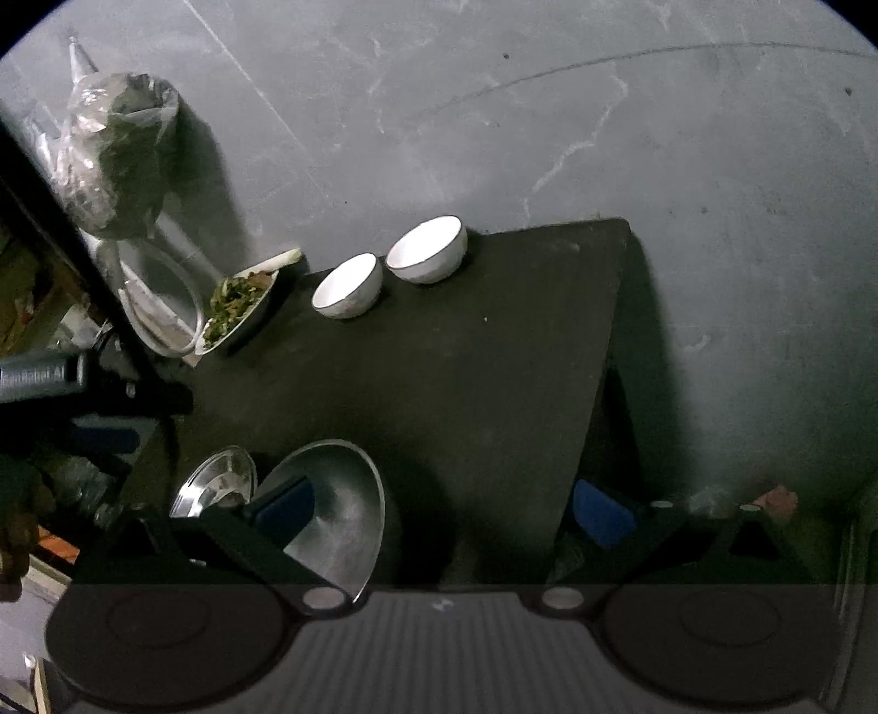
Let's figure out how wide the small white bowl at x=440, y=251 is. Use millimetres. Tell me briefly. To fit around the small white bowl at x=440, y=251, the fingers should spread 77 millimeters.
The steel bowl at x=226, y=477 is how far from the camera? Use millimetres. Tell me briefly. The steel bowl at x=226, y=477 sits 316 millimeters from the camera.
